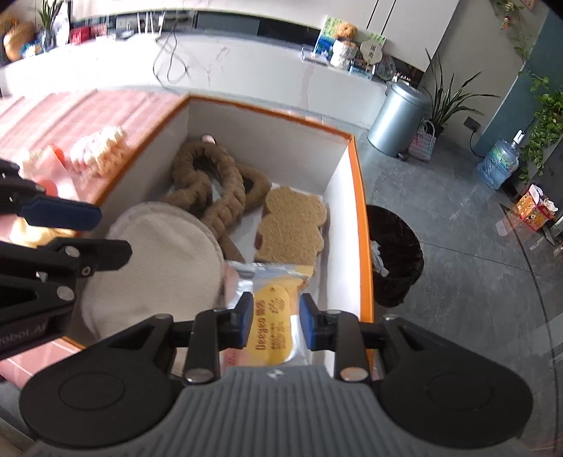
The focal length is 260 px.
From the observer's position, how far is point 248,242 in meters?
0.31

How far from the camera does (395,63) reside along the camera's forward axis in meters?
1.30

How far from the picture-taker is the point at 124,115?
41.5cm

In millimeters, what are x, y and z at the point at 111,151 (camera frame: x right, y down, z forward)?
(-240, -123, 309)

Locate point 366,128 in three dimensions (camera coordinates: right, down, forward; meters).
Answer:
(0.547, -0.672, 1.476)

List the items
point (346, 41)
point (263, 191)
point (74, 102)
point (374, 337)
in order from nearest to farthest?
point (374, 337) → point (263, 191) → point (74, 102) → point (346, 41)

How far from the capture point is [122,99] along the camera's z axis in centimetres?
45.1

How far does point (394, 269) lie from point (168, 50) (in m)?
1.54

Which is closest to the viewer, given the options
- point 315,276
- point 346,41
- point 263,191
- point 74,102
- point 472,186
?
point 315,276

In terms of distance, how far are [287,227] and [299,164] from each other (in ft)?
0.33

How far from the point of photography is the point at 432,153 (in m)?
1.53

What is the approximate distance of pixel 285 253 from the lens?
0.902 ft

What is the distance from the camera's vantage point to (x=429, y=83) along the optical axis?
135.5 centimetres

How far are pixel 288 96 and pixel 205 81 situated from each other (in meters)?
0.49

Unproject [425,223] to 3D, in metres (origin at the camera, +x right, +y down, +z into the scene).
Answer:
(0.671, -0.063, 1.071)

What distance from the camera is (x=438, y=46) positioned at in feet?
3.68

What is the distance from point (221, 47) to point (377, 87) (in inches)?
35.20

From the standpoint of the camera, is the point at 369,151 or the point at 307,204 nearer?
the point at 307,204

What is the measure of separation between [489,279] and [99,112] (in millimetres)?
1590

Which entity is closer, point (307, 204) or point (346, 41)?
point (307, 204)

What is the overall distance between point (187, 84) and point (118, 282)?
4.991 ft

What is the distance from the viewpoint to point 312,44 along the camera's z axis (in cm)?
130.4
